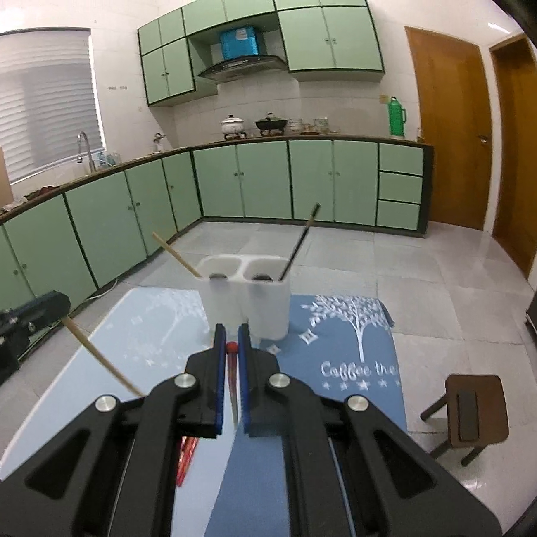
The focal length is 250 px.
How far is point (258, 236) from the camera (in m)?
2.065
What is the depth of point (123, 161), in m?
2.152
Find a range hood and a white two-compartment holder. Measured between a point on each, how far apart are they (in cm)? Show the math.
Range hood: at (231, 70), depth ≈ 177.1 cm
White two-compartment holder: at (235, 299), depth ≈ 39.6 cm
Offset in the image plane ≈ 186.1 cm
Depth offset = 177.1 - 39.6 = 137.5 cm
Distance = √(offset in the image plane² + depth offset²) = √(186.1² + 137.5²) = 231.4 cm
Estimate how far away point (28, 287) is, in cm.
109.0
